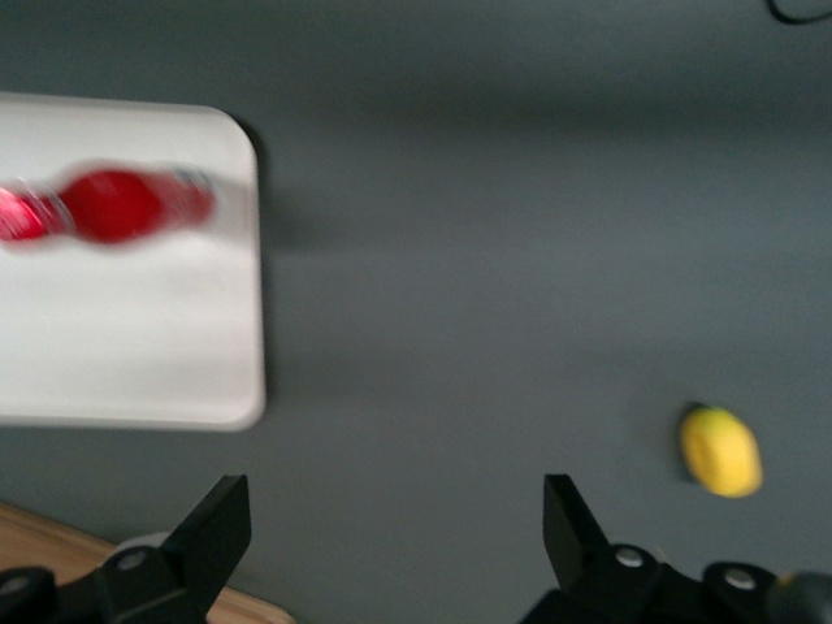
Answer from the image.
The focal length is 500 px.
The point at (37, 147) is 0.0 centimetres above the table.
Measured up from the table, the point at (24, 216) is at 17.6 centimetres.
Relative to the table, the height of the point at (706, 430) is 2.6 centimetres.
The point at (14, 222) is 17.7 centimetres above the table.
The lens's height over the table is 41.0 centimetres.
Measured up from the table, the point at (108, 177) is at 12.9 centimetres.
